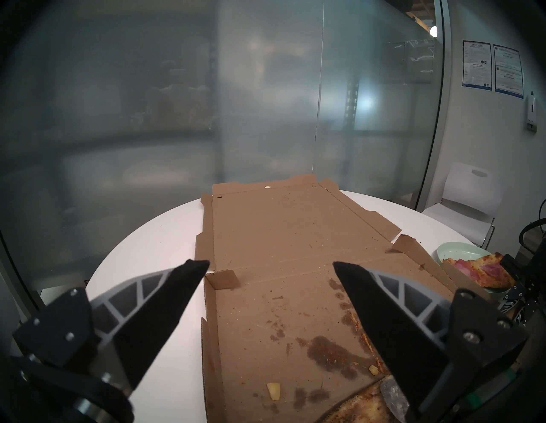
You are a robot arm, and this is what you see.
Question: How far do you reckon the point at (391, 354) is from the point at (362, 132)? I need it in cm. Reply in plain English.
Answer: distance from the point at (391, 354) to the point at (362, 132) is roughly 123 centimetres

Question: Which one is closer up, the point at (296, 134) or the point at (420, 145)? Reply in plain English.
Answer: Of the point at (296, 134) and the point at (420, 145), the shallower in depth is the point at (296, 134).

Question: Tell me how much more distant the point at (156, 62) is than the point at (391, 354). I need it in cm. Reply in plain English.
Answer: The camera's distance to the point at (156, 62) is greater than its distance to the point at (391, 354) by 52 centimetres.

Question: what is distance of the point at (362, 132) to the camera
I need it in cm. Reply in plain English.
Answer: In this image, the depth of the point at (362, 132) is roughly 110 centimetres.

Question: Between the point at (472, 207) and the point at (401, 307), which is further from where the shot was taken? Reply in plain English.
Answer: Of the point at (401, 307) and the point at (472, 207), the one with the larger depth is the point at (472, 207).

